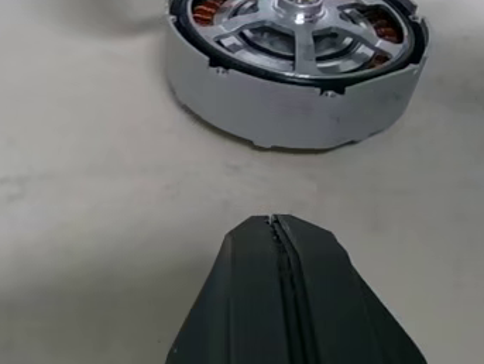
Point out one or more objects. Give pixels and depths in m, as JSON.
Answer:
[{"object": "motor housing", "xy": [292, 94], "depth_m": 0.164}]

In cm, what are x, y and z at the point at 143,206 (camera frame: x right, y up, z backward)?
(-2.8, -0.7, -15.8)

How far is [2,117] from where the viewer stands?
180 mm

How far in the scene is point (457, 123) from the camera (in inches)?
7.96

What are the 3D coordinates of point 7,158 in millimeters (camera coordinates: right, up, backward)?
(-71, 7, -166)

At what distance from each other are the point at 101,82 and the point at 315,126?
0.080 meters

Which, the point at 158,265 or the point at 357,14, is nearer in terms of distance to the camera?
the point at 158,265

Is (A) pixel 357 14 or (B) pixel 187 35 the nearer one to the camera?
(B) pixel 187 35

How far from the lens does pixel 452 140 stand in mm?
195

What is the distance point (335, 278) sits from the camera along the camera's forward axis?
0.075m

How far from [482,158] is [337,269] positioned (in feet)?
0.436

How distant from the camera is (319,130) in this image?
173mm

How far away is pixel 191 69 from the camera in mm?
176

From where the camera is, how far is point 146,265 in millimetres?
144

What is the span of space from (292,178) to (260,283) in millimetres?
102

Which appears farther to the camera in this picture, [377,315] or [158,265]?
[158,265]

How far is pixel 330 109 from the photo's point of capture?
16.8cm

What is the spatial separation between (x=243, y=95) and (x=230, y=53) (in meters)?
0.018
